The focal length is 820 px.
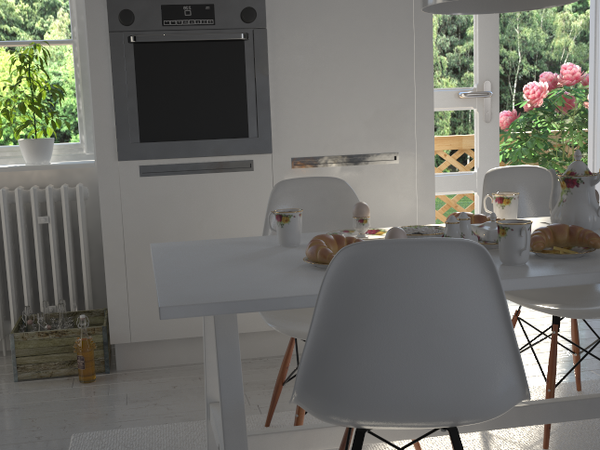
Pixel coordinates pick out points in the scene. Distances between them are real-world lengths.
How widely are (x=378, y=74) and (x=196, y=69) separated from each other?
0.74 meters

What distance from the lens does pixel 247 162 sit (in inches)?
130

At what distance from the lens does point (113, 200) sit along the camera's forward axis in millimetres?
3220

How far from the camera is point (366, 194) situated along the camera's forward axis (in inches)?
135

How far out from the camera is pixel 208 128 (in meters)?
3.26

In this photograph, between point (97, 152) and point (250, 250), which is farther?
point (97, 152)

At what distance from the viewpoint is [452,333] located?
4.72 feet

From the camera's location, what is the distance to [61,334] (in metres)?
3.26

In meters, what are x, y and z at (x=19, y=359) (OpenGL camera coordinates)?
(-1.11, -0.53, -3.24)

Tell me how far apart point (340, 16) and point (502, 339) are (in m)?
2.12

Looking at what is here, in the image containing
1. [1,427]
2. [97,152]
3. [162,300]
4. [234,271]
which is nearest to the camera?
[162,300]

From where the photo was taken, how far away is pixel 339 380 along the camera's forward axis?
1.48 meters

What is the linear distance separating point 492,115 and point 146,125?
1.99 m

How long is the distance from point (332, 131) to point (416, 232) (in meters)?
1.48

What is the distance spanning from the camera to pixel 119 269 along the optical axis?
3.26m

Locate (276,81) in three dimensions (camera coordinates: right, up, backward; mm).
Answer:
(-93, 571, -3287)

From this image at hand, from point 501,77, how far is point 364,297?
12.4 meters

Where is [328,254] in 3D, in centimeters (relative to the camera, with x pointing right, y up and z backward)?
(6, -7, -183)

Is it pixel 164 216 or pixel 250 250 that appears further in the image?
pixel 164 216

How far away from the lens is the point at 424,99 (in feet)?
11.2

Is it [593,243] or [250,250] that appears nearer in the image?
[593,243]

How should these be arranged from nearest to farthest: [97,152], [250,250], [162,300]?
[162,300] < [250,250] < [97,152]

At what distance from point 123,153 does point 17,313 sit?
954 mm
